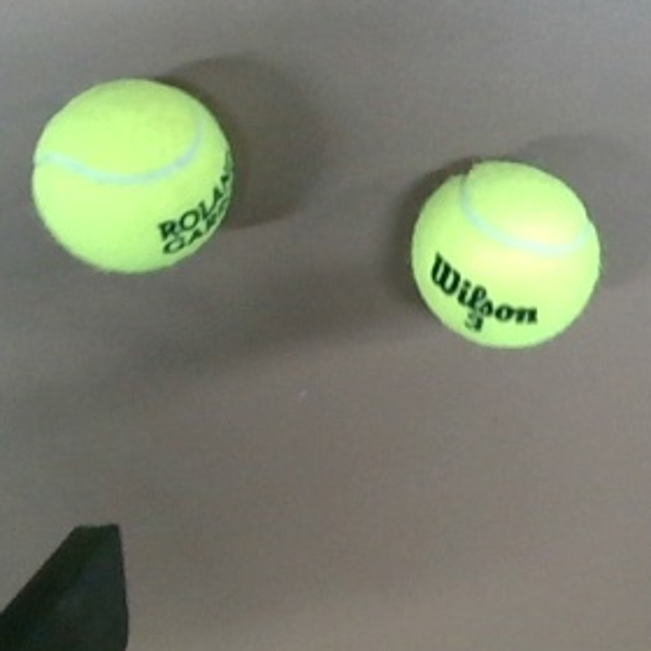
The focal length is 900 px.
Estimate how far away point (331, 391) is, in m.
0.384
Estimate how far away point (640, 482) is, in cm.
40.3
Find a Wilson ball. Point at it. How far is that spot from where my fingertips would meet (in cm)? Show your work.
Where the fingertips would meet: at (390, 538), depth ≈ 16.4 cm
Wilson ball: at (505, 254), depth ≈ 30.3 cm
Forward = object depth − fingertip depth = 30.3 − 16.4 = 13.9 cm
Right of the fingertips ≈ 3.0 cm
Down from the fingertips ≈ -4.5 cm
Straight-line distance = √(forward² + right² + down²) = √(13.9² + 3.0² + (-4.5)²) = 14.9 cm
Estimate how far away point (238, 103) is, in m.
0.347
